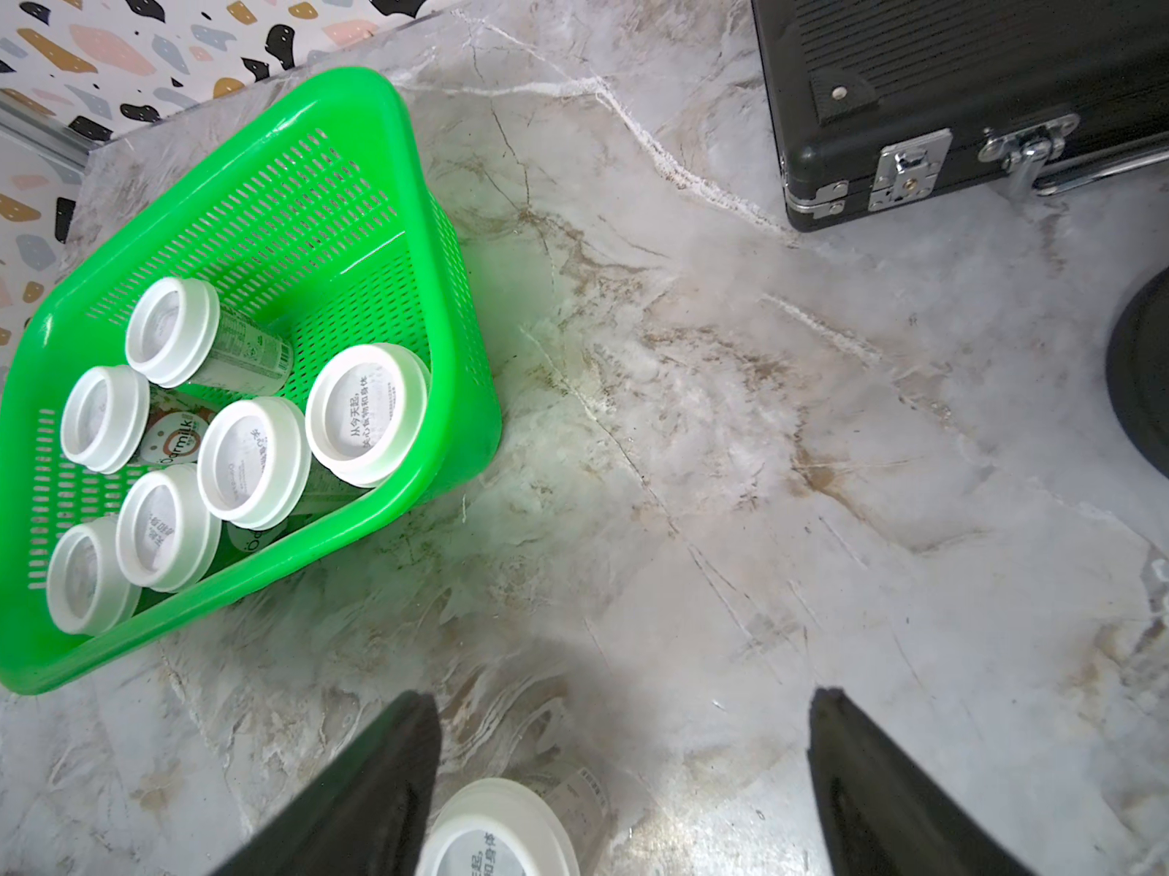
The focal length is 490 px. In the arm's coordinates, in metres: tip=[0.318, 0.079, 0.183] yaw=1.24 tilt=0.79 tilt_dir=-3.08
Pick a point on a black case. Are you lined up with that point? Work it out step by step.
Black case: pixel (928, 98)
Where the gripper would land if it went straight down: (746, 629)
Offset right in the picture: about 0.095 m
Offset up in the picture: about 0.202 m
Picture right, in the arm's axes = (cos(yaw), sin(yaw)) = (cos(1.24), sin(1.24)) = (0.325, 0.946)
Picture up, in the arm's axes = (-sin(yaw), cos(yaw)) = (-0.946, 0.325)
Move = offset right * picture right + offset up * picture up = 0.095 * (0.325, 0.946) + 0.202 * (-0.946, 0.325) = (-0.160, 0.156) m
Target = tip + move = (0.318, 0.079) + (-0.160, 0.156) = (0.158, 0.235) m
Length of the move = sqrt((-0.160)^2 + 0.156^2) = 0.223 m
Lined up (within 0.02 m)? 0.223 >= 0.02, so no
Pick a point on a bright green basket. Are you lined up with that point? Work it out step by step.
Bright green basket: pixel (305, 217)
Where the gripper would land if it went straight down: (746, 629)
Offset right in the picture: about -0.287 m
Offset up in the picture: about 0.255 m
Picture right, in the arm's axes = (cos(yaw), sin(yaw)) = (cos(1.24), sin(1.24)) = (0.325, 0.946)
Picture up, in the arm's axes = (-sin(yaw), cos(yaw)) = (-0.946, 0.325)
Move = offset right * picture right + offset up * picture up = -0.287 * (0.325, 0.946) + 0.255 * (-0.946, 0.325) = (-0.335, -0.189) m
Target = tip + move = (0.318, 0.079) + (-0.335, -0.189) = (-0.017, -0.110) m
Length of the move = sqrt((-0.335)^2 + (-0.189)^2) = 0.385 m
Lined up (within 0.02 m)? 0.385 >= 0.02, so no
